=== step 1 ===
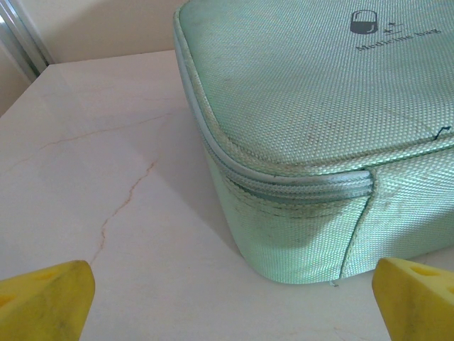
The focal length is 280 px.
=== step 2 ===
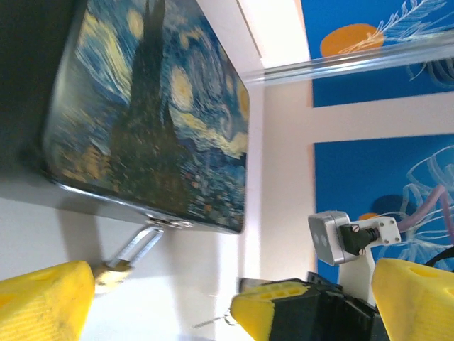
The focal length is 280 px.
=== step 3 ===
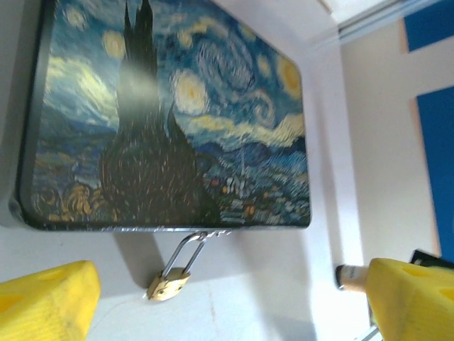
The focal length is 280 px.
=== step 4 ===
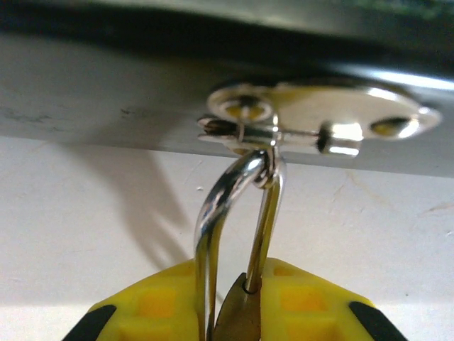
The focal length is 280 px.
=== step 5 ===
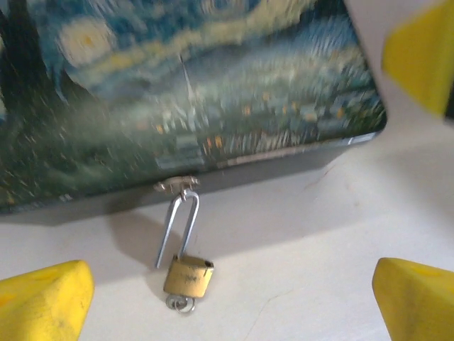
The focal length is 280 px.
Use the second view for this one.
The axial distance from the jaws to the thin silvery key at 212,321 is 8 in.
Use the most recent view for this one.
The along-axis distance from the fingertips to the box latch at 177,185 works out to 2 in.
